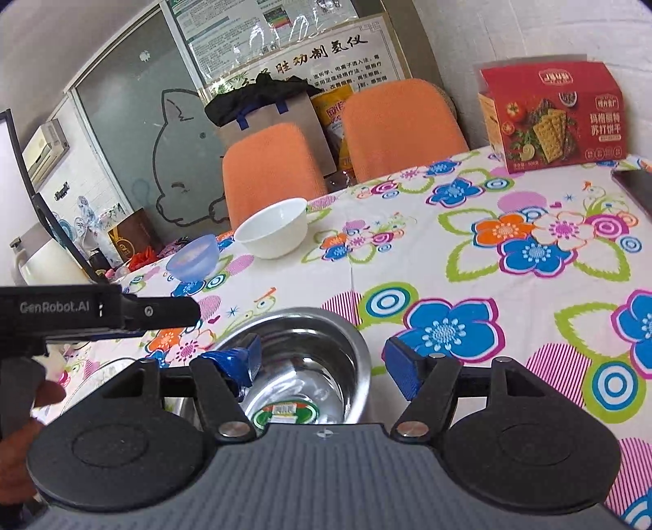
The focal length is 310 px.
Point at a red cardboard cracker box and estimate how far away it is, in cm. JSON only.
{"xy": [549, 115], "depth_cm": 29.9}
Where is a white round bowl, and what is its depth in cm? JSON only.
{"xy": [279, 232], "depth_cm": 38.8}
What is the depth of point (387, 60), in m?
1.136
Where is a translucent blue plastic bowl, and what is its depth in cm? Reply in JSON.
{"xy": [195, 262], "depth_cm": 44.2}
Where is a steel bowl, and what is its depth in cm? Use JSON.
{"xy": [316, 357], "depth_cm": 22.2}
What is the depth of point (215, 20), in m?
1.038
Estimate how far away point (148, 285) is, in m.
0.564
